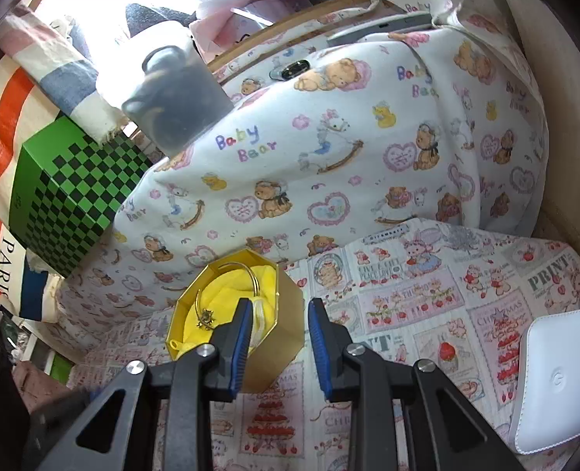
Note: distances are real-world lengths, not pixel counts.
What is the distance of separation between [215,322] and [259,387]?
0.253 feet

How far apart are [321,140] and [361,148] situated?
29 mm

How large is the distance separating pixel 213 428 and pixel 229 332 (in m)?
0.131

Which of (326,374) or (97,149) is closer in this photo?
(326,374)

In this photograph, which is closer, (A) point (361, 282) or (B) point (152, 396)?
(B) point (152, 396)

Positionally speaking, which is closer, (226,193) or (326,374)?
(326,374)

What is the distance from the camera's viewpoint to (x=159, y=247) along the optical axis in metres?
0.215

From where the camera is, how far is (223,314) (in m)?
0.203

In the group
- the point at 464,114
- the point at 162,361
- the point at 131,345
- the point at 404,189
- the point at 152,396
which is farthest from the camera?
the point at 131,345

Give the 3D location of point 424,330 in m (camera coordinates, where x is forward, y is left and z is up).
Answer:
(0.125, -0.086, -0.060)

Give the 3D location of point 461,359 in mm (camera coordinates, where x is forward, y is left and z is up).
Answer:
(99, -104, -72)

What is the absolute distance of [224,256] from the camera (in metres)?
0.224

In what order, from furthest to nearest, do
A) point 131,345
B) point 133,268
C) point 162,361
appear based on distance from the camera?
1. point 131,345
2. point 133,268
3. point 162,361

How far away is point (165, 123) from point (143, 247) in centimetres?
13.0

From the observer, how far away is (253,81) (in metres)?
0.205

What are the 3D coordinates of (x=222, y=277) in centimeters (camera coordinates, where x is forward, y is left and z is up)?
(21.9, 6.5, -4.0)

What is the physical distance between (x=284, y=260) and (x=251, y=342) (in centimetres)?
10.3

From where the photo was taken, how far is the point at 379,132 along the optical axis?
0.467 feet

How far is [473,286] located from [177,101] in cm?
25.5

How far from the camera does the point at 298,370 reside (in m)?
0.149

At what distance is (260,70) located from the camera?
199 millimetres

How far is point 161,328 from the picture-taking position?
26.5cm

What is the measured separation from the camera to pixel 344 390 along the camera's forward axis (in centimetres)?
6.4
